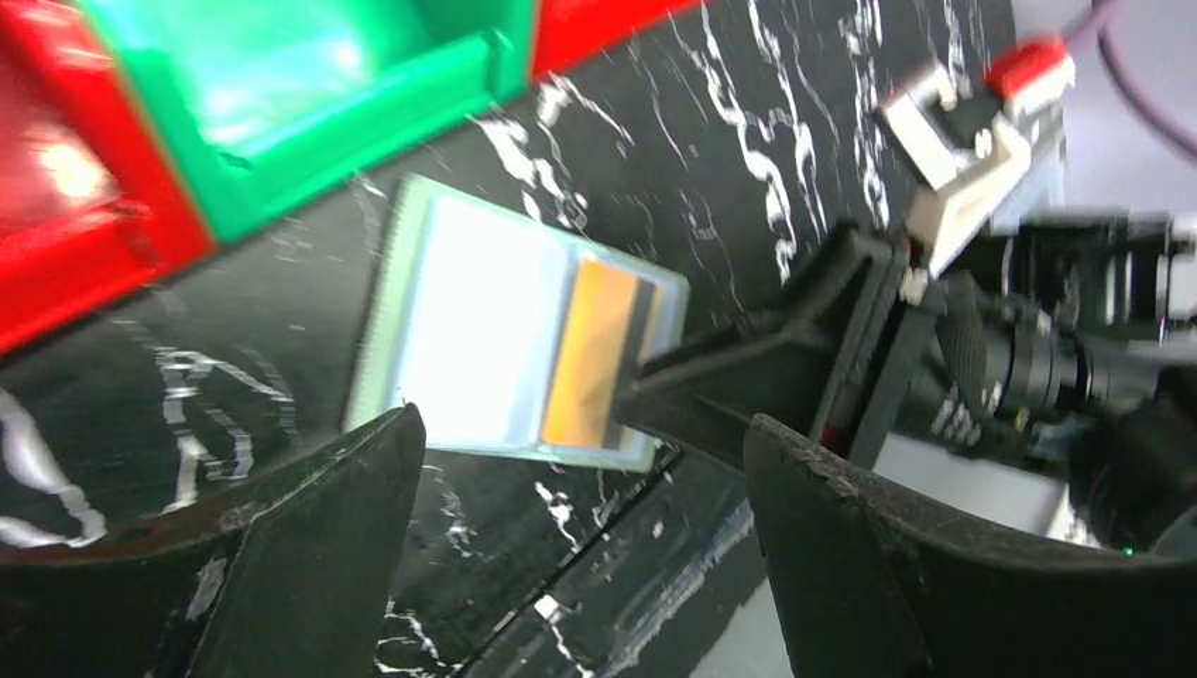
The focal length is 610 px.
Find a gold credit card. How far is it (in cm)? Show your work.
Pixel: (613, 317)
Opposite edges: (582, 446), (623, 270)
Apparent size = √((623 − 582)² + (446 − 270)²) = 181 px
True size ≈ 8.6 cm
Depth = focal length × true size / apparent size = 610 × 8.6 / 181 = 29.0 cm
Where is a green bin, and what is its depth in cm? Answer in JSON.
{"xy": [292, 88], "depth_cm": 20.9}
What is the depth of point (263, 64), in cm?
20.3
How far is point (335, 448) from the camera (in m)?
0.111
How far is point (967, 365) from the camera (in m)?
0.214
